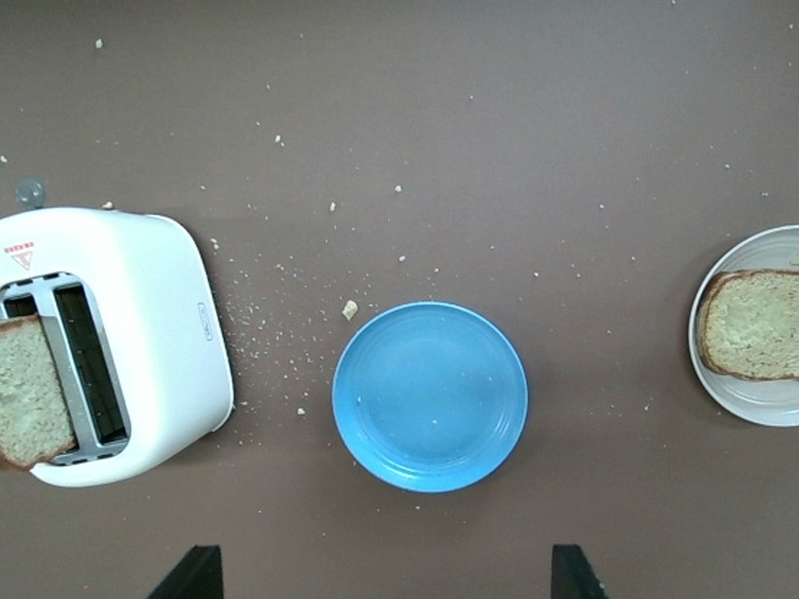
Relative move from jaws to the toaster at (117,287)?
Left 22.6 centimeters, then up 8.3 centimeters, then forward 26.9 centimeters

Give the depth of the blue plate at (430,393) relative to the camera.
58.4 centimeters

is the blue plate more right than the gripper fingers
Yes

